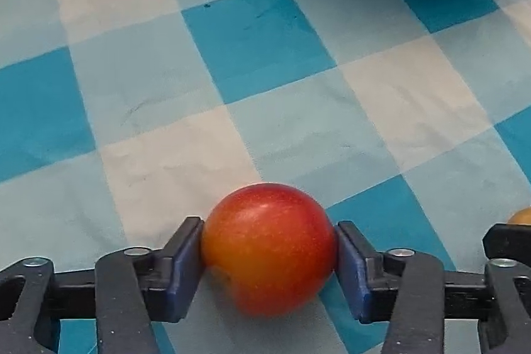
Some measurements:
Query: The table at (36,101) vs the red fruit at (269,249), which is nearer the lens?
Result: The red fruit.
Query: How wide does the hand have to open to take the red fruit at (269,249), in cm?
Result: Around 3.6 cm.
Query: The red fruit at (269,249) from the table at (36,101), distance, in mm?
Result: Around 123 mm.
